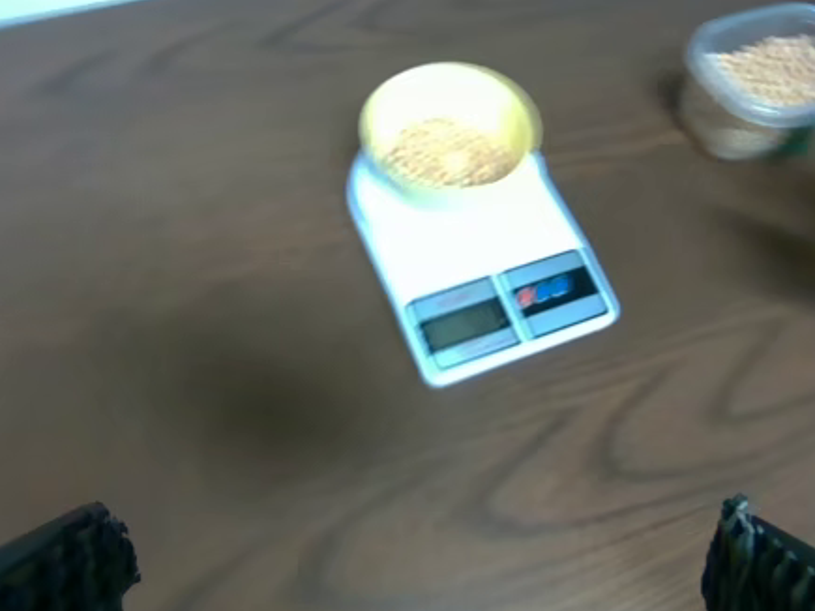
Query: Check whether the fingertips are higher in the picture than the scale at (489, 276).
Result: no
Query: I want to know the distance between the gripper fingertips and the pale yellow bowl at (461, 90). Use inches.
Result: 16.4 inches
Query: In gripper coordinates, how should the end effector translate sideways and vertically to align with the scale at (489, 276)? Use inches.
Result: right by 1.9 inches / down by 3.3 inches
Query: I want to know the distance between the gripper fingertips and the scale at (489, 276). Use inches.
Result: 14.0 inches
